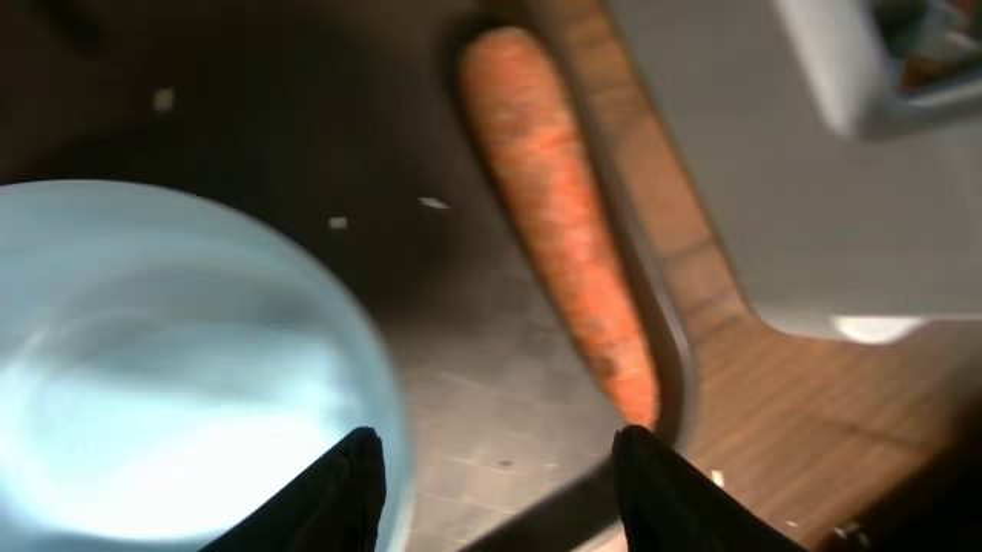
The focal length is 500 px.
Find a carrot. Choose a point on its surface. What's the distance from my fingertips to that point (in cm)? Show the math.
Where the fingertips would meet: at (489, 453), depth ≈ 9.5 cm
Carrot: at (513, 91), depth ≈ 13.0 cm
Forward = object depth - fingertip depth = 13.0 - 9.5 = 3.5 cm
Right of the fingertips ≈ 0.6 cm
Down from the fingertips ≈ -8.2 cm
Distance = sqrt(forward^2 + right^2 + down^2) = sqrt(3.5^2 + 0.6^2 + (-8.2)^2) = 8.9 cm
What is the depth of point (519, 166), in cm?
13.6
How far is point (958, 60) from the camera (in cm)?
17.6
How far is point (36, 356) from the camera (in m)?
0.13
